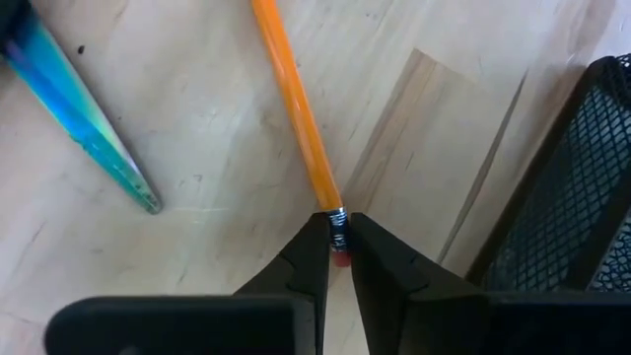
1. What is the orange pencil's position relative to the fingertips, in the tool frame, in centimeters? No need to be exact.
left by 2 / up by 6 / back by 1
